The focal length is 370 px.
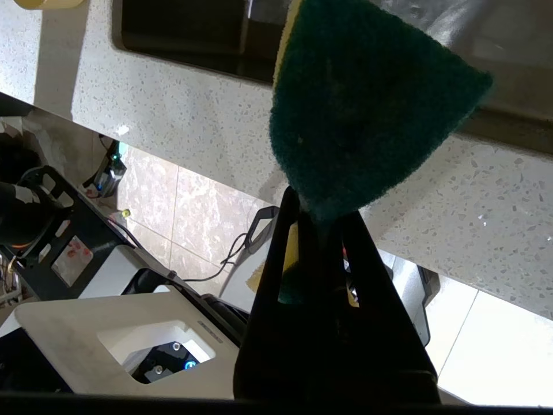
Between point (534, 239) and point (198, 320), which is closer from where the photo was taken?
point (534, 239)

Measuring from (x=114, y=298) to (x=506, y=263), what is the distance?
13.65 inches

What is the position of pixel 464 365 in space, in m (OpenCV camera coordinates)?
(0.582, 0.487, 1.133)

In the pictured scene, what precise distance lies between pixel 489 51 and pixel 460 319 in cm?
93.7

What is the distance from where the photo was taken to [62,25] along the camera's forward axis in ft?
1.490

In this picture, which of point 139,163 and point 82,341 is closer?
point 82,341

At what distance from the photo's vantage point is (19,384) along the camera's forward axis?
9.43 inches

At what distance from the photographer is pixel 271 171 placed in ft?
1.104

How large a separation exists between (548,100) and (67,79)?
561 mm

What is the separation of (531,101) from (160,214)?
5.084 ft

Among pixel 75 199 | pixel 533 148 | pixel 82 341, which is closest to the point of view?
pixel 533 148

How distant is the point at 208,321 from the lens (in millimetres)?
481

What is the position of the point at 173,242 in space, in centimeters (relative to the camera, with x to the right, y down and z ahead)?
(-46.8, 16.2, 170.3)

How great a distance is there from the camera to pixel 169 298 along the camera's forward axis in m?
0.461

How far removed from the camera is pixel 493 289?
260 mm

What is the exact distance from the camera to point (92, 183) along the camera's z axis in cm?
189.2

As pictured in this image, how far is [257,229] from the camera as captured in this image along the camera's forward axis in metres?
1.170

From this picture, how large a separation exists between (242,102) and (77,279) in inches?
14.93

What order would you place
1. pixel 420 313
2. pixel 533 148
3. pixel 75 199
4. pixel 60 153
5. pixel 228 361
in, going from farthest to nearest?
pixel 60 153 > pixel 420 313 > pixel 75 199 > pixel 228 361 > pixel 533 148

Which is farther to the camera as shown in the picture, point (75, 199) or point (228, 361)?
point (75, 199)

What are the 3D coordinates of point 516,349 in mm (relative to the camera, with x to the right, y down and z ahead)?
(696, 411, 1057)

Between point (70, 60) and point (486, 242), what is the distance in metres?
0.495

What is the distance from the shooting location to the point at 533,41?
1.263 ft
